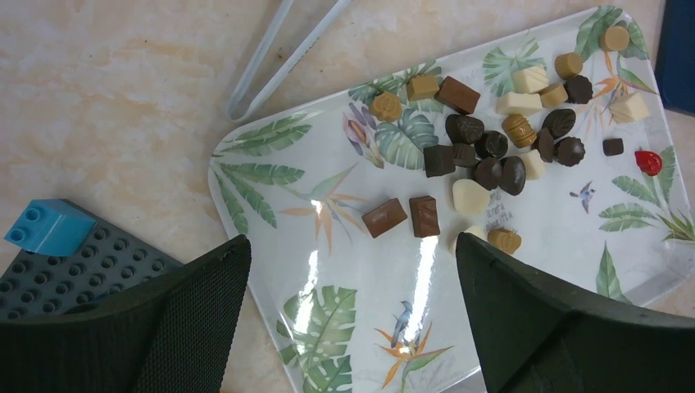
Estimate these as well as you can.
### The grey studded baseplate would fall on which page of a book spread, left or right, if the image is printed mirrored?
right

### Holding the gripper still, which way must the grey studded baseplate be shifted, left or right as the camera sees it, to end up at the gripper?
right

